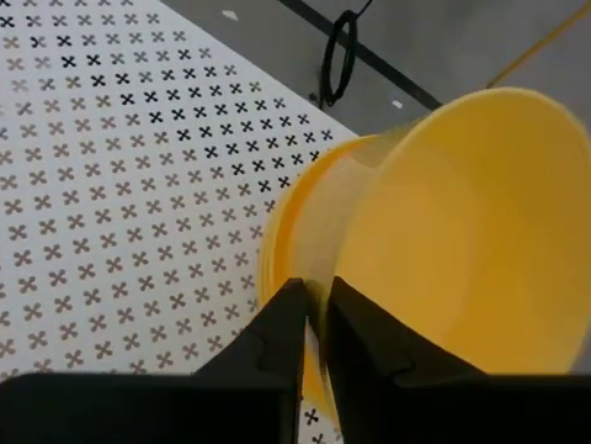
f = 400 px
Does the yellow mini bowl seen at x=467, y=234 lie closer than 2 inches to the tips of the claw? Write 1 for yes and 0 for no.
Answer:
0
